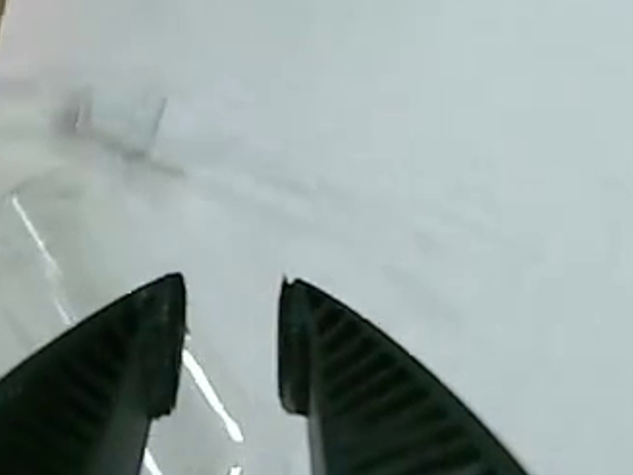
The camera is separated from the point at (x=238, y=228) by 254 mm.
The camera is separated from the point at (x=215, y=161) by 261 mm.
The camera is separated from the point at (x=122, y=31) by 268 mm.
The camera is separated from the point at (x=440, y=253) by 281 mm.
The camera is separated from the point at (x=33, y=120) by 243 mm.
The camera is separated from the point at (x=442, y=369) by 263 mm.
